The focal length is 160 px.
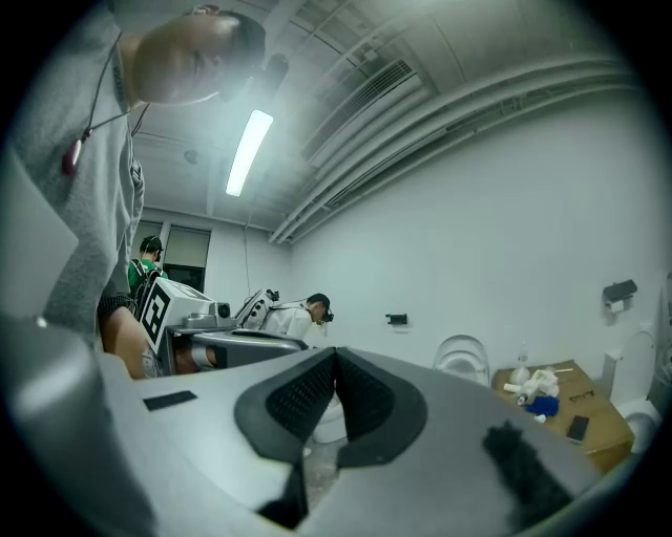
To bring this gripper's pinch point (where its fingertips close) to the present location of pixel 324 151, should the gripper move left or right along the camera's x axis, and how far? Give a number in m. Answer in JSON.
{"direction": "left", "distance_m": 0.121}

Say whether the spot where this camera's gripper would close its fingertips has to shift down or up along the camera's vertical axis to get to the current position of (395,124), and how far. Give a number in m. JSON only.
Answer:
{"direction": "up", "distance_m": 1.210}

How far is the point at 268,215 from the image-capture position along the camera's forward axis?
8.421 ft

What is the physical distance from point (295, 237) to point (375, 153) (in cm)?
207.3

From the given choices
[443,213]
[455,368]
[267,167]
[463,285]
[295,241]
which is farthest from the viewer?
[295,241]

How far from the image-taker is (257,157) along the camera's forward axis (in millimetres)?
1505

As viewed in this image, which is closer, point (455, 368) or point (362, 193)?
point (455, 368)

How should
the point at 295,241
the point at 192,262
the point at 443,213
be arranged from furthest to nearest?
1. the point at 295,241
2. the point at 192,262
3. the point at 443,213

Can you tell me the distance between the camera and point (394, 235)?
4.852 ft

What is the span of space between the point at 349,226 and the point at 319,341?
1.609 meters

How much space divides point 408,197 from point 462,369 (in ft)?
4.837

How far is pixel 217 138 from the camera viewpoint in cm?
114.5

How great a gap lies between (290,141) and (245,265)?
2.012 metres

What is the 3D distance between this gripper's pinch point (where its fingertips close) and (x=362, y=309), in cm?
161.1

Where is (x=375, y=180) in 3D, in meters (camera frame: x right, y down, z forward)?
(0.427, -0.988, 1.645)

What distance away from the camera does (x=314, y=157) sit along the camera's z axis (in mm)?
1370

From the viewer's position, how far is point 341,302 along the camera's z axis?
1888 millimetres

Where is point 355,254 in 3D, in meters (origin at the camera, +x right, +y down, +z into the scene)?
(0.204, -0.154, 1.824)

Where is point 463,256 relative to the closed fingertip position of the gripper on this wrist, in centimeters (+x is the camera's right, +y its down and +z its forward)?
(95.1, -13.7, 90.0)

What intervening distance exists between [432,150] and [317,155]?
1.110m

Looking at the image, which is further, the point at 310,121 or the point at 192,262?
the point at 192,262

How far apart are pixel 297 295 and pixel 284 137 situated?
2.300 m

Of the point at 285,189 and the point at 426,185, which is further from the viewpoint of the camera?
the point at 285,189

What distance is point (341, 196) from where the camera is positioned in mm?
1957

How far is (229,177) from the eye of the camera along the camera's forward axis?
54.47 inches

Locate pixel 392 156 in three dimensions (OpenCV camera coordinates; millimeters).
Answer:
(548, -1120, 1361)

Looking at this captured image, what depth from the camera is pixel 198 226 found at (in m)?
2.078
